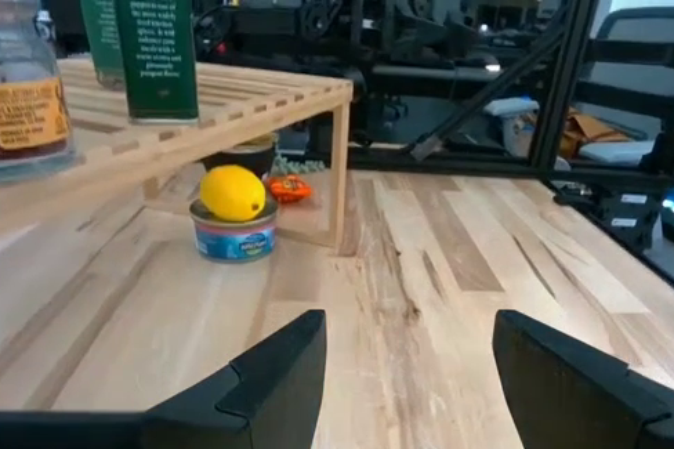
the lemon grasp width (cm) ... 5.9
